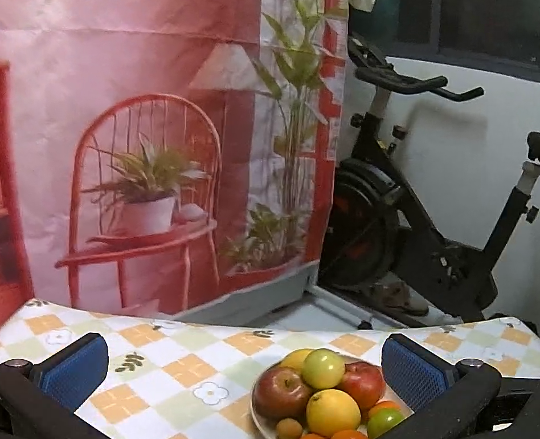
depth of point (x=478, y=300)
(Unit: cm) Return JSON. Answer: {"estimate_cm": 129.3}
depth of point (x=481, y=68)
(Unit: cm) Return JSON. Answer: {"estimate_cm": 144.8}
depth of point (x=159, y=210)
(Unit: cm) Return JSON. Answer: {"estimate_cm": 101.0}
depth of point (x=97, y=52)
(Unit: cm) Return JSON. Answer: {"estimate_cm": 77.2}
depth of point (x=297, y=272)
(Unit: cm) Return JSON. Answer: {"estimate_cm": 149.3}
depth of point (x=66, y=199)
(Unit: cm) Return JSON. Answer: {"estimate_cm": 82.2}
